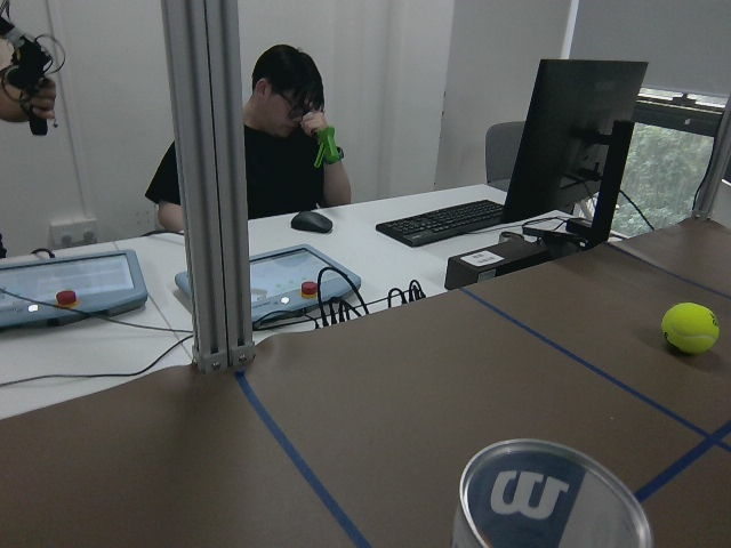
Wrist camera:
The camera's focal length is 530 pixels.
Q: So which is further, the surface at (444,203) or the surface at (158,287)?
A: surface at (444,203)
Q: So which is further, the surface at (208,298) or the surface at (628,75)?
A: surface at (628,75)
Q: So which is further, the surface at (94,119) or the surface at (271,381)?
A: surface at (94,119)
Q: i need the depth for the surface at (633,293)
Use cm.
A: 87.5
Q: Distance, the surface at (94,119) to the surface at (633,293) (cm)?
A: 202.8
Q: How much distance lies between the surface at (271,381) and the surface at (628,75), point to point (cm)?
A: 102.5
